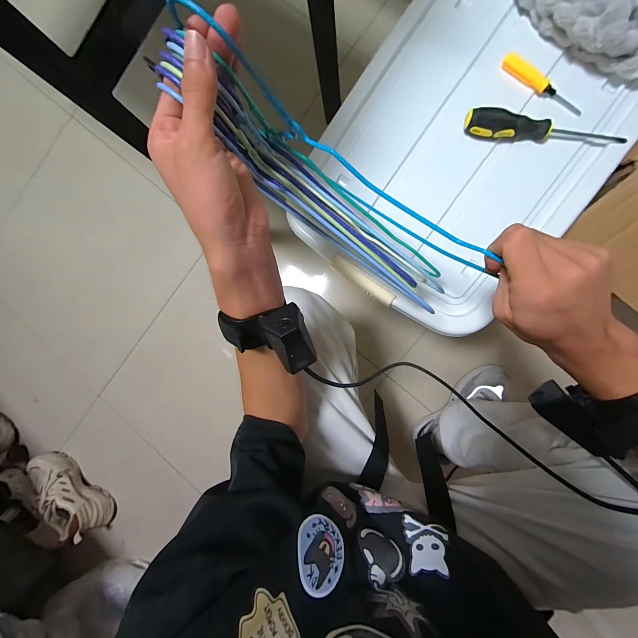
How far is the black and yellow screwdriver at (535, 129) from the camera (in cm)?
38.1
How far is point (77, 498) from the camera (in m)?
0.761
